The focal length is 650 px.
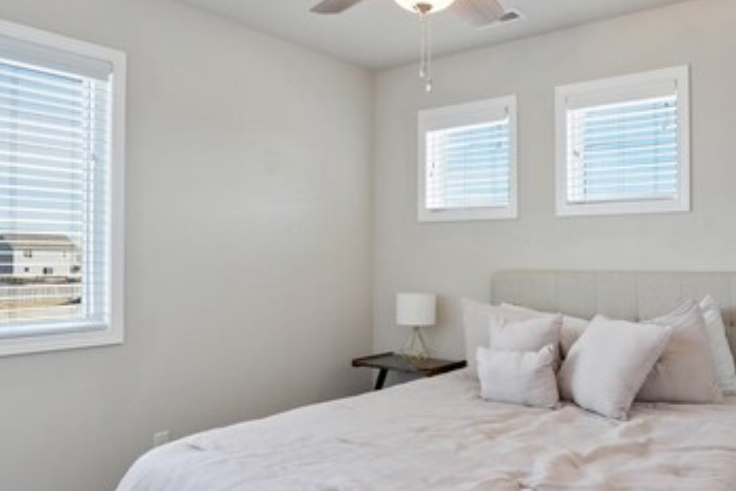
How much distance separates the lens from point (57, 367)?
10.4 feet

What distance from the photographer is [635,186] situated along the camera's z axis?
348 centimetres

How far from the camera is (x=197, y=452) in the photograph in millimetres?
2164

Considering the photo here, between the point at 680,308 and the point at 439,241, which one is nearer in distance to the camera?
the point at 680,308

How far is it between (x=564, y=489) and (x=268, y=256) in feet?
8.71

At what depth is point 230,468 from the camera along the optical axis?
199 centimetres

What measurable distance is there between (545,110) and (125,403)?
282cm

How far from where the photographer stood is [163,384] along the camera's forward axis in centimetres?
353

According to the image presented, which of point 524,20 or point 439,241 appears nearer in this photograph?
point 524,20

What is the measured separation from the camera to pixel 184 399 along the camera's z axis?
142 inches

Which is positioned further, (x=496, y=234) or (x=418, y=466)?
(x=496, y=234)

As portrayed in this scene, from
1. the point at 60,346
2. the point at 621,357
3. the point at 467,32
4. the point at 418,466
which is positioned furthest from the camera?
the point at 467,32

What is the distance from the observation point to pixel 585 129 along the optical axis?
3.70 m

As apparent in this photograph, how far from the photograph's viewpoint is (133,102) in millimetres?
3479

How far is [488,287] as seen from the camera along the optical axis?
4088 millimetres

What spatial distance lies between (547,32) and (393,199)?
5.01ft

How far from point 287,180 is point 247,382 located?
1.27 metres

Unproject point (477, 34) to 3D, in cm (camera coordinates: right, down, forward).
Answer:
(68, -128, 396)

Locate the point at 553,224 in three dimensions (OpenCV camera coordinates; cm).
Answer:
(111, -12, 379)

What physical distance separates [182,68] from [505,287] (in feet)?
7.17

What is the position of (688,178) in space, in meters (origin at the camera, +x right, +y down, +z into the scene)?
(1.68, -0.35, 3.27)

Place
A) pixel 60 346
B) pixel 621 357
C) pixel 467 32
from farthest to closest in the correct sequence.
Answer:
pixel 467 32 → pixel 60 346 → pixel 621 357

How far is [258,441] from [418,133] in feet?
9.05
